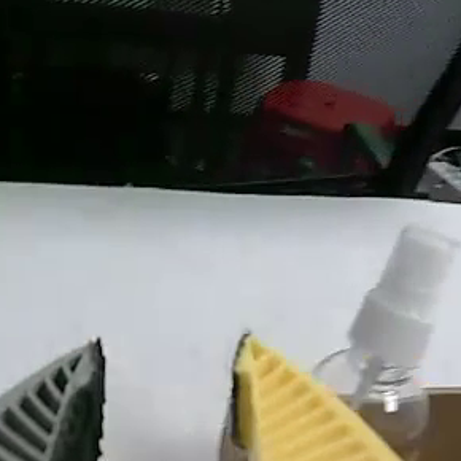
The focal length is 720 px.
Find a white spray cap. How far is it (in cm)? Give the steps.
Pixel: (393, 325)
Edge pixels: (379, 356), (437, 234)
Span in the image = √((437 - 379)² + (356 - 234)²) = 135 px
Actual span ≈ 4.2 cm
Depth = focal length × actual span / span in the image = 720 × 4.2 / 135 = 22.4 cm
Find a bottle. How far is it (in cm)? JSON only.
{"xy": [372, 374], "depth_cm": 23.0}
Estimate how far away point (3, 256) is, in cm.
43.4
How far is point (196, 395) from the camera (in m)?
0.352
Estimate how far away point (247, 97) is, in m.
0.628
